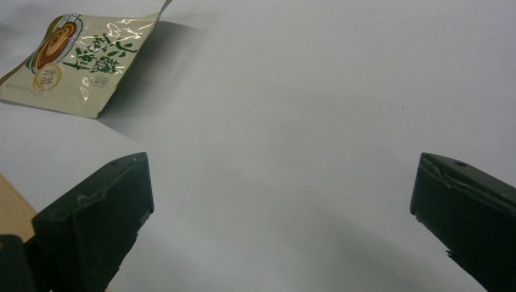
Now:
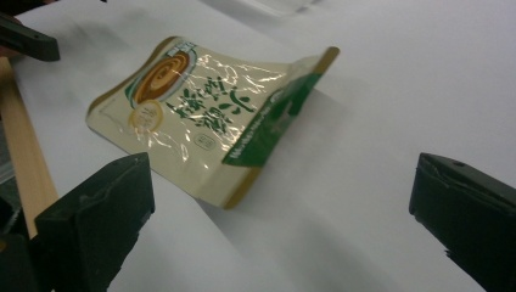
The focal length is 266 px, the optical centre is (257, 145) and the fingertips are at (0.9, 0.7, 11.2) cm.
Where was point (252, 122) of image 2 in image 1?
[134, 59]
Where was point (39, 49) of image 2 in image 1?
out of view
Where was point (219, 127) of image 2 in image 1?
[110, 68]
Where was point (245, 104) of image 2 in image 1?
[128, 48]
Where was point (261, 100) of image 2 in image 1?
[140, 43]
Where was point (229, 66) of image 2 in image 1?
[111, 23]
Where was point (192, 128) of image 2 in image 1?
[88, 75]
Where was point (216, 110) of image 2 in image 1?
[105, 57]
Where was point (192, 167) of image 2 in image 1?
[93, 101]
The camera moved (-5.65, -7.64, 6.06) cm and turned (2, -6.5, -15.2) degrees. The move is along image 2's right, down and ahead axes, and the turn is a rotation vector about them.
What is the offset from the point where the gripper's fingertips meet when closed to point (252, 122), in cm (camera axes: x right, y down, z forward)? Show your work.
In image 1: (134, 59)
Lens distortion: small
Without the rotation = (134, 59) rotated by (-2, 6.5, 15.2) degrees = (194, 48)
Shift in y = 48 - 122 = -74 px
Pixels from centre = 48 - 145 = -97 px
Depth = (focal length × move down - pixels from centre × move ahead) / shift = (266 × (-7.64) - (-97) × 6.06) / (-74) = (-2032.24 - (-587.82)) / (-74) = -1444.42 / (-74) = 19.5 cm
Right of the camera = (x - centre x) × depth / focal length = (252 - 257) × 19.5 / 266 = -0.4 cm
Down from the camera = (y - centre y) × depth / focal length = (122 - 145) × 19.5 / 266 = -1.7 cm
From the fingertips = (right, down, depth) - fingertips = (-0.4, -1.7, 19.5) - (0.9, 0.7, 11.2) = (-1.3, -2.4, 8.3) cm
Would the fingertips close on that exact spot? no
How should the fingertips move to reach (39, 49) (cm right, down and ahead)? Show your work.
In image 1: out of view, so can't triangulate
Estimated depth ≈ 20.0 cm
Right of the camera ≈ -16.6 cm
Down from the camera ≈ -7.4 cm
From the fingertips = (right, down, depth) - fingertips = (-16.6, -7.4, 20.0) - (0.9, 0.7, 11.2) = (-17.5, -8.1, 8.8) cm
Would the fingertips close on that exact spot? no
